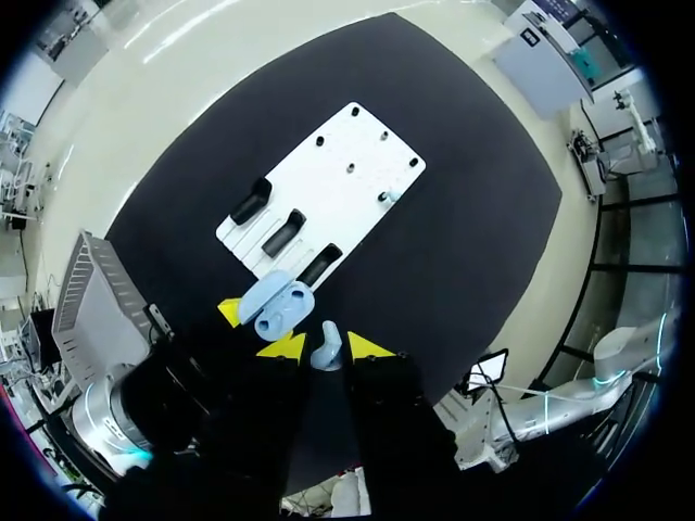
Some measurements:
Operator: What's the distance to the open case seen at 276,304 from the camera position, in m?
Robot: 0.151
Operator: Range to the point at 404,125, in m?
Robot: 0.326
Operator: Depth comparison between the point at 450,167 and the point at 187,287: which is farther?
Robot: point at 450,167
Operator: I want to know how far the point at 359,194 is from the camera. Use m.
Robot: 0.312
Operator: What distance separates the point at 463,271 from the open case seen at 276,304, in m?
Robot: 0.304
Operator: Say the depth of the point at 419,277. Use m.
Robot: 0.321
